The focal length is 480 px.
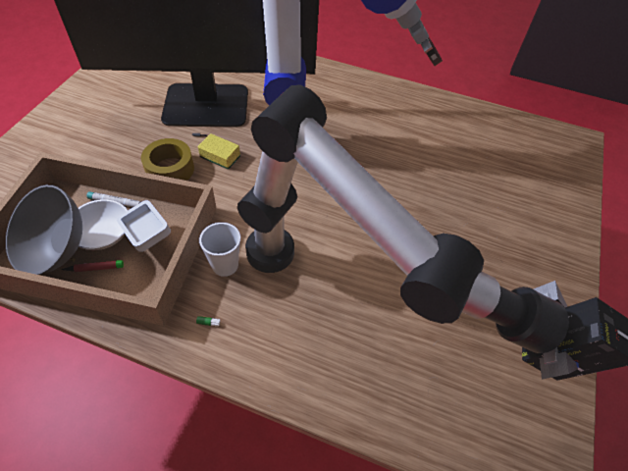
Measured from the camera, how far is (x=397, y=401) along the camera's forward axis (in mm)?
846

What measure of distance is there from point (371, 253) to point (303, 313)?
0.674 ft

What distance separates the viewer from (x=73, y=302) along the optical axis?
915 millimetres

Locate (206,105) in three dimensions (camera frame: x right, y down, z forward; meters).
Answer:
(-0.287, -0.348, 1.275)

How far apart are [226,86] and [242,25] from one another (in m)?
0.249

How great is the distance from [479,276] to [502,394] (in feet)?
1.245

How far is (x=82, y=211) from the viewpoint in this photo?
1.023 metres

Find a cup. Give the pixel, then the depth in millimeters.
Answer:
(220, 243), 980 millimeters

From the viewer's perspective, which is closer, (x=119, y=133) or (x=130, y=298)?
(x=130, y=298)

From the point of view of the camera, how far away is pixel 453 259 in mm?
576

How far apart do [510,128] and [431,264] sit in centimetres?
87.7

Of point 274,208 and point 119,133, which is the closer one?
point 274,208

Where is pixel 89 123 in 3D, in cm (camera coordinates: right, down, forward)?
(-57.8, -29.0, 122.9)

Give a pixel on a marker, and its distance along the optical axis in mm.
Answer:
[95,266], 961 mm

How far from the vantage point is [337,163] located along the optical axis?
0.636m

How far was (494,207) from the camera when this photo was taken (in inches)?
44.17

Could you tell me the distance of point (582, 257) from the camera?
1.048 meters

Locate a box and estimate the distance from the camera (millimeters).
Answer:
(591, 340), 628 millimeters

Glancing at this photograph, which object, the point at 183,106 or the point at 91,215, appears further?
the point at 183,106

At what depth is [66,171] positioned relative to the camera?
1073 millimetres
